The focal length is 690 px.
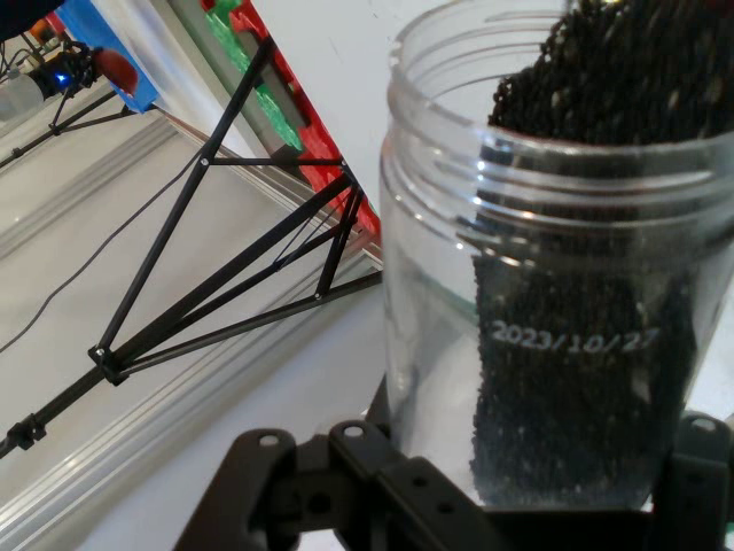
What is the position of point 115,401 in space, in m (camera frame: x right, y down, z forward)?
(-0.459, 0.231, 1.273)

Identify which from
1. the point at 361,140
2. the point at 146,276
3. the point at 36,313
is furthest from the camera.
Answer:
the point at 36,313

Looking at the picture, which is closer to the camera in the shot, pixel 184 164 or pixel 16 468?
pixel 16 468

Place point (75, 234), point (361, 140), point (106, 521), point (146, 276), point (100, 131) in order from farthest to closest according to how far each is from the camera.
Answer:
point (100, 131) → point (75, 234) → point (106, 521) → point (146, 276) → point (361, 140)

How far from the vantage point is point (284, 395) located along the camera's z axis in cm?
112.4

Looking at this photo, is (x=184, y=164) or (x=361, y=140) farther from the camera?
(x=184, y=164)

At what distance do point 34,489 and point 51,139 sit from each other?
1.943m

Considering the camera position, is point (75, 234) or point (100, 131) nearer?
point (75, 234)

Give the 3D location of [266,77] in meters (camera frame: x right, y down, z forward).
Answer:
(-0.154, -0.301, 1.063)

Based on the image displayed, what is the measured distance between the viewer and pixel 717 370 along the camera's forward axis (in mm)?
449

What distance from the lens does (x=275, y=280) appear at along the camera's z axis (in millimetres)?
1284

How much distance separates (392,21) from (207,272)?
3.850 ft

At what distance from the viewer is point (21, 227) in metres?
2.258

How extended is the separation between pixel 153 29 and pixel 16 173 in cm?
152.8

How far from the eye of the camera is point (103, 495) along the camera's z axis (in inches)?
45.73

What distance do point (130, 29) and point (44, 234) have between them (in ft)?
2.812

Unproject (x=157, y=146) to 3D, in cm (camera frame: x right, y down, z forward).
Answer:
(-72.5, -44.4, 241.1)

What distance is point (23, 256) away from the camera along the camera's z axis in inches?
84.20

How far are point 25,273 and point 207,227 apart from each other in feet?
2.129

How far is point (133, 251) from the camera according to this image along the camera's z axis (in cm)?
184.2

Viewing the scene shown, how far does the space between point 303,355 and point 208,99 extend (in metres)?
0.567

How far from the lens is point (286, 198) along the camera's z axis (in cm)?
154.6

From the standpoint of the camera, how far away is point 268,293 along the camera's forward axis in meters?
1.273
